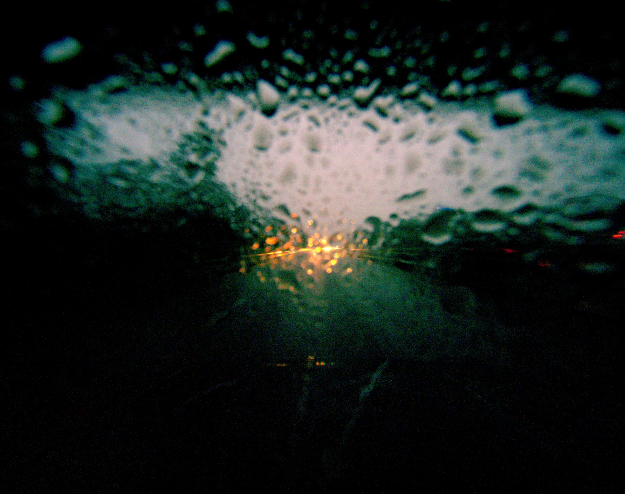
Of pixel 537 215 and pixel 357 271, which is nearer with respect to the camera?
pixel 357 271

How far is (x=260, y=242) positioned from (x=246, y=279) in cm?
3815

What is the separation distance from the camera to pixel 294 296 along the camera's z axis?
764 cm

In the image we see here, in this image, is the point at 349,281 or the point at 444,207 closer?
the point at 349,281

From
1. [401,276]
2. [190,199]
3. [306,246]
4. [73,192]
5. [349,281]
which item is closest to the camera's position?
[306,246]

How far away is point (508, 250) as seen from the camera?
9683 millimetres

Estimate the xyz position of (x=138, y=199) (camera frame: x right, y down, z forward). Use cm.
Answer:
(-3444, -971, 4310)

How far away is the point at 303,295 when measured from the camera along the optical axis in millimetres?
7739

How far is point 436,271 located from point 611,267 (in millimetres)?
8074

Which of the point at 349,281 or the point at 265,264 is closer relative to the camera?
the point at 349,281

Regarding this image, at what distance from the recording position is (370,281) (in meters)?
10.1

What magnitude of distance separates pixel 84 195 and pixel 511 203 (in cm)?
10768

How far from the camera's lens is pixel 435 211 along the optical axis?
71.0m

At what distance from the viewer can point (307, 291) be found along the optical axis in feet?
26.7

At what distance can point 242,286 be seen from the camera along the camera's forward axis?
1017 cm

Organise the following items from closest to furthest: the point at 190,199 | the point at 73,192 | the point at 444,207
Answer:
the point at 190,199 < the point at 73,192 < the point at 444,207

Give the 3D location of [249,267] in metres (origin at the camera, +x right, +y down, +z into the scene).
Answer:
(-6.28, 1.72, 21.37)

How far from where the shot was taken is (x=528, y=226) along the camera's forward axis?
63.1 m

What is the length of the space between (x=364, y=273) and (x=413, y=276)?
2.80 metres

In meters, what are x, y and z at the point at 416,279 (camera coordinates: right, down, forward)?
(4.86, 1.43, 10.37)

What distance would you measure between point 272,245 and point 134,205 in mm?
34365

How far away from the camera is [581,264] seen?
5140 millimetres

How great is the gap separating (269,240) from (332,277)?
45.3m
